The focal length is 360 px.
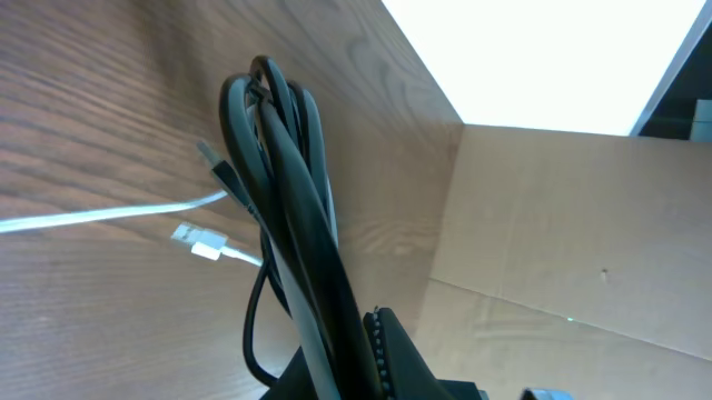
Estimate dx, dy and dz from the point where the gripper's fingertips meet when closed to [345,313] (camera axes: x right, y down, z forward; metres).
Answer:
(-0.001, -0.015, -0.035)

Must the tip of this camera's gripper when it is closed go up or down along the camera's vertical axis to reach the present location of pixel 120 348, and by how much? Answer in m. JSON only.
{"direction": "down", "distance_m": 0.079}

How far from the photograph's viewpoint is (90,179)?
0.235 m

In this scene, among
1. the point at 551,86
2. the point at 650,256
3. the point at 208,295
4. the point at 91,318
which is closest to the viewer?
the point at 91,318

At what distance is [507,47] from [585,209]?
0.435 meters

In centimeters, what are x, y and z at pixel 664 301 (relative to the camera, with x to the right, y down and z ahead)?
(60.2, 20.0, 70.3)

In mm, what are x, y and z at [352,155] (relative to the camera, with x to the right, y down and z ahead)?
(-9, -63, 503)

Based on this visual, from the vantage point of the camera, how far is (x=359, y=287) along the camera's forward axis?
599mm

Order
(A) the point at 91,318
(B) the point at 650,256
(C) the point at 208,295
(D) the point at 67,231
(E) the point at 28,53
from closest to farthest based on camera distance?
(E) the point at 28,53, (D) the point at 67,231, (A) the point at 91,318, (C) the point at 208,295, (B) the point at 650,256

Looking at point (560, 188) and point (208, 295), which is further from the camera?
point (560, 188)

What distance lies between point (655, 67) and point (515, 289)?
510 millimetres

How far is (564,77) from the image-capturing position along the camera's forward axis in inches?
23.73

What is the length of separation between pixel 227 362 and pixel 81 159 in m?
0.246

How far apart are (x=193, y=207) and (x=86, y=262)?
0.085 metres

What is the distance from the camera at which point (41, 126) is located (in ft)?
0.684

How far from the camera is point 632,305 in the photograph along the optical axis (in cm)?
72.6

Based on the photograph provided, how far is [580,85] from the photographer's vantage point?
2.019 feet

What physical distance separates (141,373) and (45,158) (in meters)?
0.186

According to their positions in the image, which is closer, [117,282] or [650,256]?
[117,282]

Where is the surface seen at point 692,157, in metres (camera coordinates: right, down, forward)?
(0.659, -0.085, 0.706)

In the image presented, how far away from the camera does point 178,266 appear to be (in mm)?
303

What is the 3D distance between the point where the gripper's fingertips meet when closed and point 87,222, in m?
0.230

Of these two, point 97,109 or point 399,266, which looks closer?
point 97,109

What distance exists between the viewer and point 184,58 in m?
0.273

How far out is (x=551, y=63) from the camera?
572mm

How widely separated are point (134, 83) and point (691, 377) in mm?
982

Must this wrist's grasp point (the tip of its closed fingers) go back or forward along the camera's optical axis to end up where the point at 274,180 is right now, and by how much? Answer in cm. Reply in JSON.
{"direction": "back", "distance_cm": 2.6}
